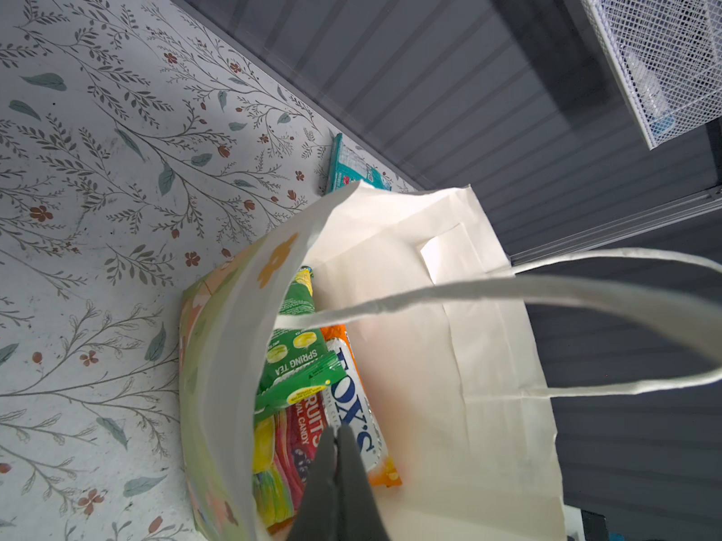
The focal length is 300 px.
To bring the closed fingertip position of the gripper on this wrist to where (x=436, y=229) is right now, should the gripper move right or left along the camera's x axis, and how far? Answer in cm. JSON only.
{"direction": "right", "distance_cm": 6.1}

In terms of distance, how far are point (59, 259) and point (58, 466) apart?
15.7cm

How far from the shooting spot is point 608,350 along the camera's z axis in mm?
777

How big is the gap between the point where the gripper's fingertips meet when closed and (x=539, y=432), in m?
0.18

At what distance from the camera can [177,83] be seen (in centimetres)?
37.0

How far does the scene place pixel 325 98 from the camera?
0.57m

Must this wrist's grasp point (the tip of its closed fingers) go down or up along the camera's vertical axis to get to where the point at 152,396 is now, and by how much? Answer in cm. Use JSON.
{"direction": "down", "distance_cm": 5.8}

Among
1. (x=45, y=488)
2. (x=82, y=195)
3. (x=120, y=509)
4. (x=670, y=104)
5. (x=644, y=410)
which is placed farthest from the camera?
(x=644, y=410)

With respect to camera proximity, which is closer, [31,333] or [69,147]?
[31,333]

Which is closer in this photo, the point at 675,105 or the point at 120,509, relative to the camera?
the point at 120,509

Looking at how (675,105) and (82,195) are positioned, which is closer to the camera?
(82,195)

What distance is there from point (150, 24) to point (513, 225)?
873 millimetres

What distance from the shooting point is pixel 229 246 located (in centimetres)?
35.8

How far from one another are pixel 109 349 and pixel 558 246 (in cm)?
104.0

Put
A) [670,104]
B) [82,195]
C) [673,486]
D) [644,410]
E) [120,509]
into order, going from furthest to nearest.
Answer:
[644,410]
[673,486]
[670,104]
[82,195]
[120,509]

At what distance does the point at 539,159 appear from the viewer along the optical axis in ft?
2.21

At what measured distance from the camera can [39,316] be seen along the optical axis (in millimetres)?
228

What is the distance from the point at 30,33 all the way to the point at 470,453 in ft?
1.76

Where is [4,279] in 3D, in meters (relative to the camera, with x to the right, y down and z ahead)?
(-0.287, 0.006, 0.219)

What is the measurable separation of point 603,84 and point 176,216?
2.225 ft

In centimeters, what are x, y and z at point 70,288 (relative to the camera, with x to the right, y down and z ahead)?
(-25.7, 1.5, 24.6)

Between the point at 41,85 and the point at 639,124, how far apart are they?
714 millimetres

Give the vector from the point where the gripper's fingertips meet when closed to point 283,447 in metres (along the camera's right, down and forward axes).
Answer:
(-0.049, 0.072, 0.127)

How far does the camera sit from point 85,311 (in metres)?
0.25

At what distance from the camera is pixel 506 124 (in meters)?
0.60

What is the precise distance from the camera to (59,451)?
216 mm

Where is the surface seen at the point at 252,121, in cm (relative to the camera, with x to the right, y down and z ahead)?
(-16.1, -20.4, 43.5)
